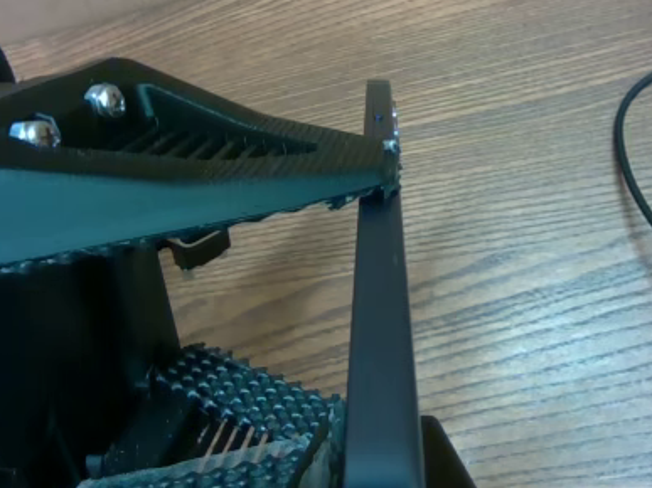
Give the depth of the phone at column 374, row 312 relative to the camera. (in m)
about 0.086 m
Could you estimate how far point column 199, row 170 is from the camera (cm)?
about 9.6 cm
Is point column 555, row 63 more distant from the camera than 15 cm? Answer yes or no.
yes
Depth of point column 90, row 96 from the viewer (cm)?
about 11.2 cm
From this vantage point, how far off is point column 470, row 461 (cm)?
about 26.3 cm
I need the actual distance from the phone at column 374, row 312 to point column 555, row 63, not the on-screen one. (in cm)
about 30.1 cm
